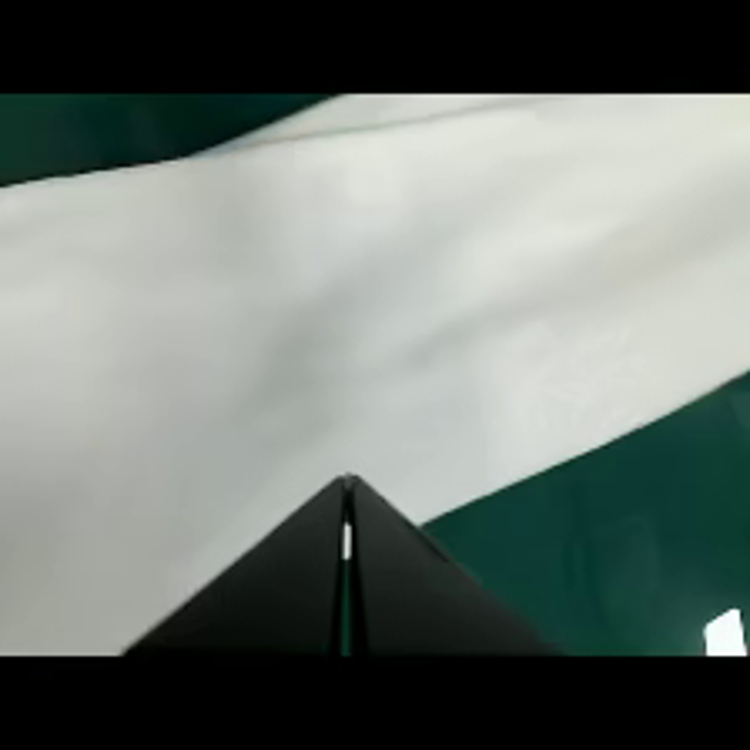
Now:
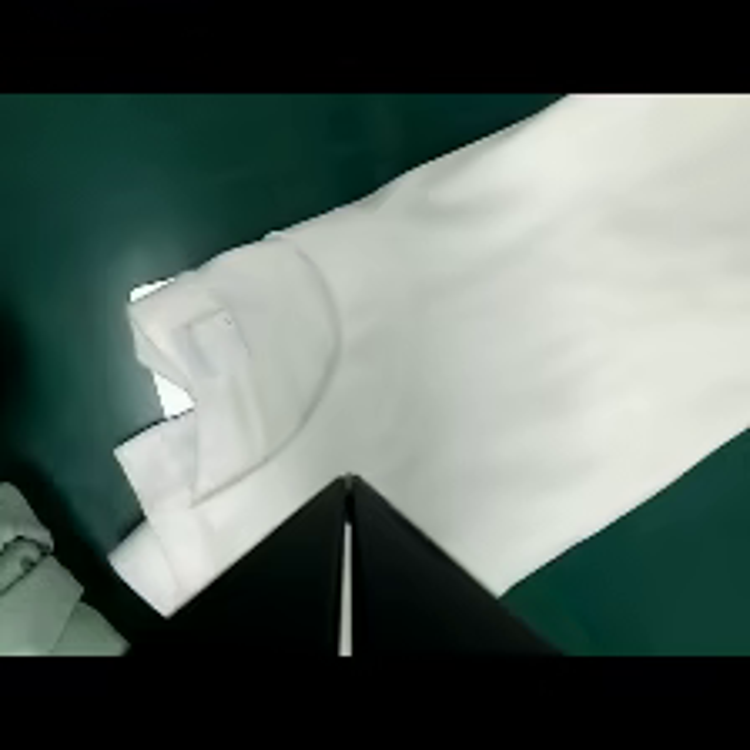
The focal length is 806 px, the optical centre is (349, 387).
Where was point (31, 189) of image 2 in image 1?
out of view
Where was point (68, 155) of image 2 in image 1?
out of view
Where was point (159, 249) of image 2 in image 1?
out of view
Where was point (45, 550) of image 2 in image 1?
out of view
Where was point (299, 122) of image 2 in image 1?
out of view
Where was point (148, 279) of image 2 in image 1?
out of view
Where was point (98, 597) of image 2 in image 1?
out of view
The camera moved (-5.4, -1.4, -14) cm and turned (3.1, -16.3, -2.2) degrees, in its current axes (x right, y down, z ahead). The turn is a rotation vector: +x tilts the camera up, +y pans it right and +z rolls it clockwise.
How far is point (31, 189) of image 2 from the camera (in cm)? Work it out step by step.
Same point in image 1: out of view, so can't triangulate
Depth by eye ≈ 33.4 cm
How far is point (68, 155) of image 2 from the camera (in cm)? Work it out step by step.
Same point in image 1: out of view, so can't triangulate
Depth by eye ≈ 33.2 cm
